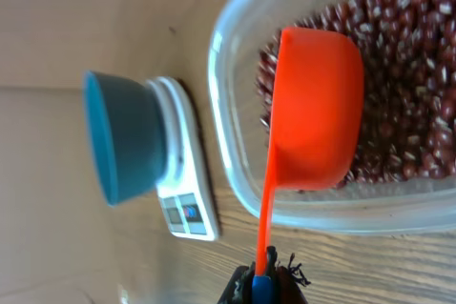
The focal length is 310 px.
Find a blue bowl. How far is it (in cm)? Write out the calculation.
Pixel: (123, 111)
Opposite edges: (116, 76), (138, 194)
Span in the image = sqrt((138 - 116)**2 + (194 - 76)**2) = 120 px
Physical span ~ 13.6 cm
Distance = focal length * physical span / span in the image = 310 * 13.6 / 120 = 35.1 cm
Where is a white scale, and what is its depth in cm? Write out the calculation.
Pixel: (182, 186)
Opposite edges: (159, 77), (194, 238)
Span in the image = sqrt((194 - 159)**2 + (238 - 77)**2) = 165 px
Physical span ~ 21.1 cm
Distance = focal length * physical span / span in the image = 310 * 21.1 / 165 = 39.6 cm
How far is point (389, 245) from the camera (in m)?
0.188
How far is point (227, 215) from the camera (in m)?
0.357
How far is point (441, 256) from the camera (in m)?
0.164
